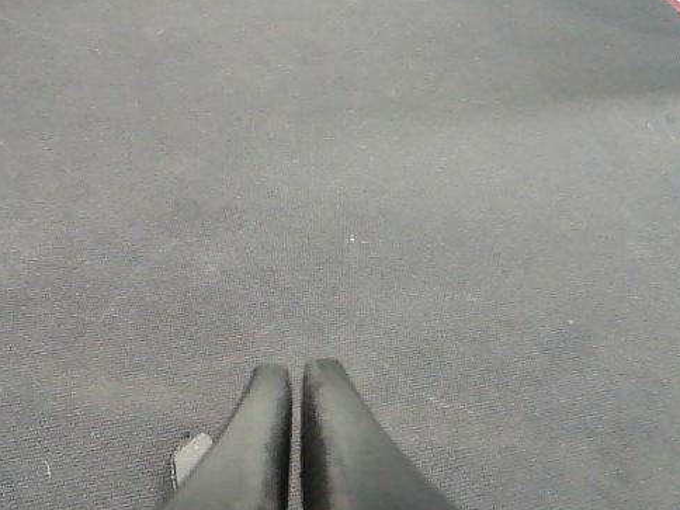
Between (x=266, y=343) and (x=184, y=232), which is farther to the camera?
(x=184, y=232)

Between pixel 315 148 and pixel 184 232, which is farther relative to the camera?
pixel 315 148

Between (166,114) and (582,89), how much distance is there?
46.0 cm

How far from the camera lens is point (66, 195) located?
0.530 m

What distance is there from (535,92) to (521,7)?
0.192m

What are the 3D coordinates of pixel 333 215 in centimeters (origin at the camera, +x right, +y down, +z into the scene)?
(-0.5, -3.3, 57.5)

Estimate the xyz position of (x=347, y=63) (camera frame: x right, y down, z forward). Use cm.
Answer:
(0.8, -20.4, 73.4)

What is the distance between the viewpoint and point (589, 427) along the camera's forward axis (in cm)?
48.5

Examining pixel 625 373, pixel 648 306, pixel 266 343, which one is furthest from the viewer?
pixel 648 306

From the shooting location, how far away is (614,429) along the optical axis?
0.488 meters

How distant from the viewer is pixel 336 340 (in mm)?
491

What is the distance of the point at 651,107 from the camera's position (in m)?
0.786

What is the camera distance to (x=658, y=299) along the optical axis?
22.86 inches

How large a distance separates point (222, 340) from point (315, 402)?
37.9 centimetres

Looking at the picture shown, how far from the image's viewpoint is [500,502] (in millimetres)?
437

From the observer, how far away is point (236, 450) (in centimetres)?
8.7

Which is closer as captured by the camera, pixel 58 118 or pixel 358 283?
pixel 358 283

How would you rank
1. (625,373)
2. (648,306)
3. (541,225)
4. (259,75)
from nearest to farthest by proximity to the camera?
(625,373) → (648,306) → (541,225) → (259,75)

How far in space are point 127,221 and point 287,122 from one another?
19.3cm

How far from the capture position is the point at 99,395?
1.401ft

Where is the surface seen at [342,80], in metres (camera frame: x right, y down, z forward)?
(0.002, -0.180, 0.712)

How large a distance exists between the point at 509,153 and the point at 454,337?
9.54 inches

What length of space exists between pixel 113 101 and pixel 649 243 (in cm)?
49.4
